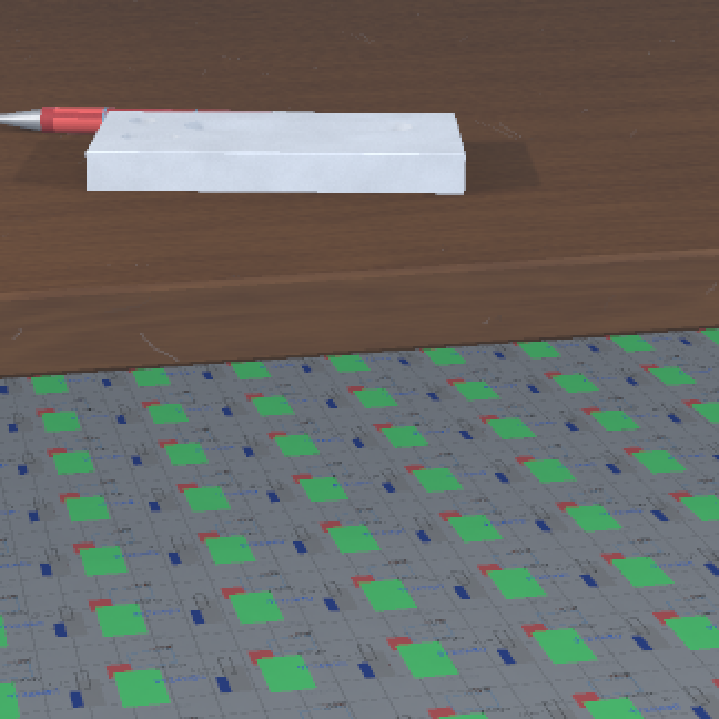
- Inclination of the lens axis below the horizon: 20°
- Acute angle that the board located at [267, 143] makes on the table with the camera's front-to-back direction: 89°
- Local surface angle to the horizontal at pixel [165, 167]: 90°
